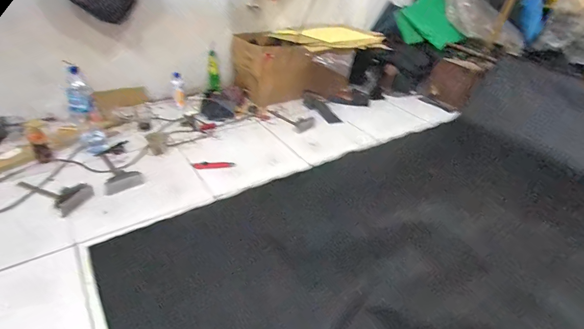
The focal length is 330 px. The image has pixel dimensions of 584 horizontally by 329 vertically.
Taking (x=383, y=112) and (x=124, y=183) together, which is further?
(x=383, y=112)

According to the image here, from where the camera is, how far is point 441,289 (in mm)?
843

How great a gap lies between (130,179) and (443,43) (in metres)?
1.927

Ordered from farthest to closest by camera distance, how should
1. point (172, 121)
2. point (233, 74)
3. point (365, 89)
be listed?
point (365, 89) → point (233, 74) → point (172, 121)

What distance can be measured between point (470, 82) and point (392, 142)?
35.94 inches

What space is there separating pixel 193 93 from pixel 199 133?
0.346 meters

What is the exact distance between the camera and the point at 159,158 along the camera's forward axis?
4.151 feet

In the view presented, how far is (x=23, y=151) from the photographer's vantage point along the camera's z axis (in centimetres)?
122.6

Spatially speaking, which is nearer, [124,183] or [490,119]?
[124,183]

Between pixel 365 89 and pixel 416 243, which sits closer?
pixel 416 243

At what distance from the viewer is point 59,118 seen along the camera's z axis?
135.7 centimetres

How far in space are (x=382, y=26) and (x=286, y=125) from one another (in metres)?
1.098

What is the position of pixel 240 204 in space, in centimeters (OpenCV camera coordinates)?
(-17.1, 13.2, 108.6)

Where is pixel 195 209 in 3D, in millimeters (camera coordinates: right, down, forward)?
(-302, 140, 1031)

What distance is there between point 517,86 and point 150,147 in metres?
1.996

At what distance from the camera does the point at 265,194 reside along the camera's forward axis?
3.712 ft

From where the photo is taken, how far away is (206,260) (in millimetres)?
1018

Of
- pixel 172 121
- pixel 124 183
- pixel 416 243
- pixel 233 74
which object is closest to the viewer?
pixel 416 243

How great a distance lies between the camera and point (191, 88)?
5.389 feet

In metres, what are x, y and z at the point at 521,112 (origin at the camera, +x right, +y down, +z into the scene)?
(1.324, -0.298, 1.894)

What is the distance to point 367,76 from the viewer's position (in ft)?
6.097

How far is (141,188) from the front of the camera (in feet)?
3.666

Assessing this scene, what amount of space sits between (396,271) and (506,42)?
202.7 cm
